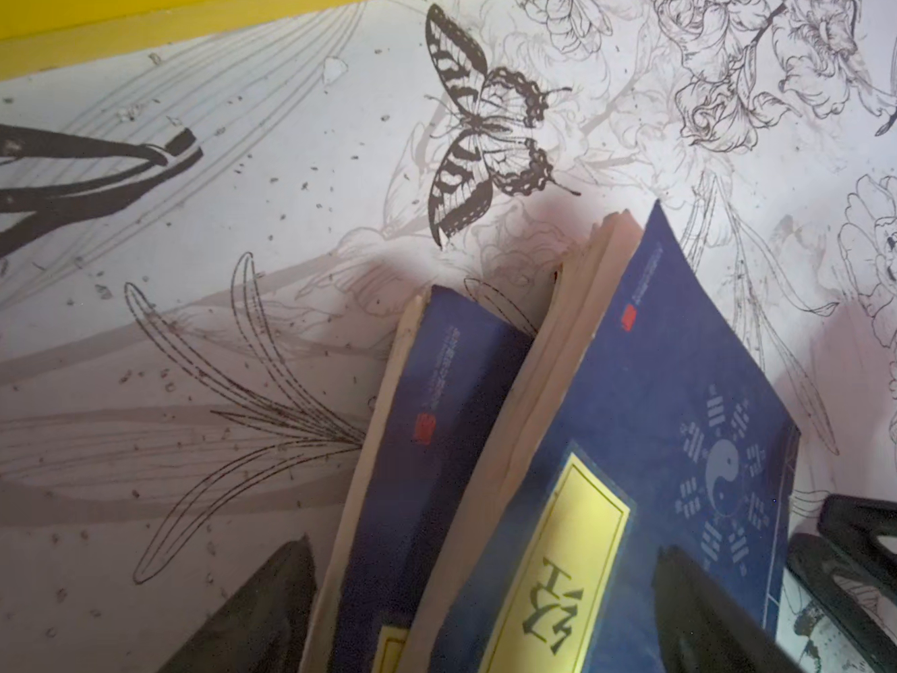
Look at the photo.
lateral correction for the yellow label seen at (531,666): right
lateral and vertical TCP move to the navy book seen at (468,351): left: 0.00 meters, up: 0.02 meters
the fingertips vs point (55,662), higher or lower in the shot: higher
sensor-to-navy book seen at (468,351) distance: 0.13 meters
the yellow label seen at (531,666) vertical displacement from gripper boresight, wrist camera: down: 0.02 meters
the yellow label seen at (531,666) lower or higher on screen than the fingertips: lower
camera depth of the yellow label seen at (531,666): 0.10 meters
